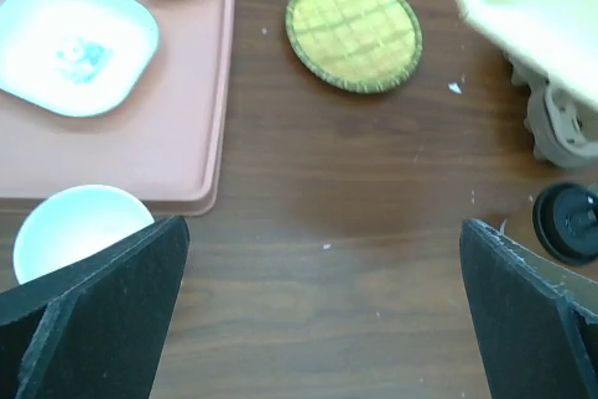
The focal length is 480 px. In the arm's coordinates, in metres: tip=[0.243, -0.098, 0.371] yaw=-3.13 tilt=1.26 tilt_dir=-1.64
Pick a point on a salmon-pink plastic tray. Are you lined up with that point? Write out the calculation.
Salmon-pink plastic tray: at (16, 153)
Spot straight below the gripper: (239, 319)
Gap right in the image ~ -0.220 m
Gap up in the image ~ 0.140 m
Image right, in the arm's axes = (cos(yaw), sin(yaw)) = (cos(-3.13), sin(-3.13)) = (-1.000, -0.012)
Image up, in the arm's axes = (-sin(yaw), cos(yaw)) = (0.012, -1.000)
Move = gap right * image right + gap up * image up = -0.220 * (-1.000, -0.012) + 0.140 * (0.012, -1.000) = (0.222, -0.137) m
Goal = tip + move = (0.243, -0.098) + (0.222, -0.137) = (0.465, -0.235) m
Length of the move = sqrt(0.222**2 + (-0.137)**2) = 0.261 m
Lined up (within 0.02 m)? 0.261 >= 0.02, so no
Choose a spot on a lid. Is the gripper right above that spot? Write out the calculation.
Lid: at (572, 221)
Spot straight below the gripper: (239, 319)
Gap right in the image ~ 0.318 m
Gap up in the image ~ 0.094 m
Image right, in the arm's axes = (cos(yaw), sin(yaw)) = (cos(-3.13), sin(-3.13)) = (-1.000, -0.012)
Image up, in the arm's axes = (-sin(yaw), cos(yaw)) = (0.012, -1.000)
Move = gap right * image right + gap up * image up = 0.318 * (-1.000, -0.012) + 0.094 * (0.012, -1.000) = (-0.317, -0.098) m
Goal = tip + move = (0.243, -0.098) + (-0.317, -0.098) = (-0.074, -0.196) m
Length of the move = sqrt((-0.317)**2 + (-0.098)**2) = 0.332 m
Lined up (within 0.02 m)? 0.332 >= 0.02, so no
